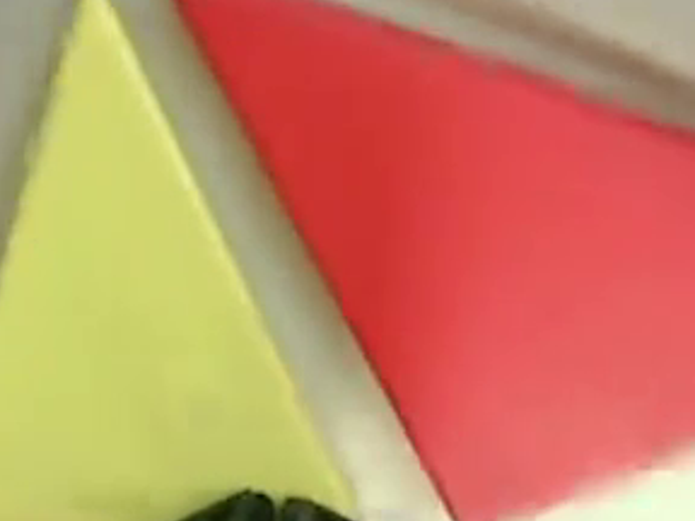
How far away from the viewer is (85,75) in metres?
0.10

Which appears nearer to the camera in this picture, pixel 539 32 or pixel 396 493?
pixel 539 32

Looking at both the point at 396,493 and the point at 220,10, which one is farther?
the point at 396,493

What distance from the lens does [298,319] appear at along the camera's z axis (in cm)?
11.8

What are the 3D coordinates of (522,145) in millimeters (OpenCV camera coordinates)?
(16, -11, 103)

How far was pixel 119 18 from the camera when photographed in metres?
0.10

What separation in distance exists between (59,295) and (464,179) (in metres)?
0.04

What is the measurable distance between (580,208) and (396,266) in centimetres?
1.8

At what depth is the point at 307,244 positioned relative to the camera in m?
0.11

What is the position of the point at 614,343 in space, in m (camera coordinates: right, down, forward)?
(0.027, 0.008, 0.110)

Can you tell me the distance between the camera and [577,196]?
0.10 meters

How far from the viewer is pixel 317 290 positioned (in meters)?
0.12

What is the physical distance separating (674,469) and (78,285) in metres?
0.07

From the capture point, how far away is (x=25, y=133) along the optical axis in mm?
103

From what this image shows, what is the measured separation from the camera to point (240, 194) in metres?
0.11
